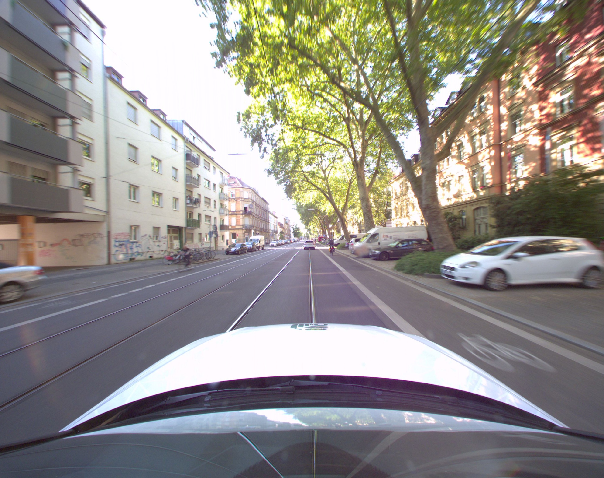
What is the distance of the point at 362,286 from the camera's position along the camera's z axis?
7.25 m

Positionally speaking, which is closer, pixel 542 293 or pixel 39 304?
pixel 542 293

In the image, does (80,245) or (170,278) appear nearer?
(170,278)

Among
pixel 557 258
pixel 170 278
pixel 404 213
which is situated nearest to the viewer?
pixel 557 258

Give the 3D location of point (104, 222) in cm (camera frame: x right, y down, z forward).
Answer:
(-1496, -114, 1672)

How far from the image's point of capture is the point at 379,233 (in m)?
18.3

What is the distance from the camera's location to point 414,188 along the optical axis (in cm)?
1078

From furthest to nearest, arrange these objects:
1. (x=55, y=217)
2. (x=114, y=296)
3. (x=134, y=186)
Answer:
(x=134, y=186) > (x=55, y=217) > (x=114, y=296)

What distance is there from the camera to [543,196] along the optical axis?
40.7ft

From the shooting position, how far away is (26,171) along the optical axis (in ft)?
40.2

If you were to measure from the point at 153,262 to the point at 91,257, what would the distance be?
390 cm

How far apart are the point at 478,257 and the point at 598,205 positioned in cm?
1351

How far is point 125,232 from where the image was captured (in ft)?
60.4

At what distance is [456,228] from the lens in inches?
943

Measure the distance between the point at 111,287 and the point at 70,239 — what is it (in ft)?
41.4

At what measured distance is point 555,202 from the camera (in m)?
12.0

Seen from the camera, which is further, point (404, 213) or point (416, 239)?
point (404, 213)

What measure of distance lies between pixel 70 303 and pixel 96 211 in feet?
43.4

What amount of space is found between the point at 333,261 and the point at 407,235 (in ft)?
23.2

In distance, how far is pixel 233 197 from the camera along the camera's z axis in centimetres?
5807

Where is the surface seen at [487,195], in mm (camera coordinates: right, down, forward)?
(16398, -3806, 20479)

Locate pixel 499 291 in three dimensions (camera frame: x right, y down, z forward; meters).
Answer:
(5.29, 1.47, 6.20)

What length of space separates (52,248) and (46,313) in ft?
55.2
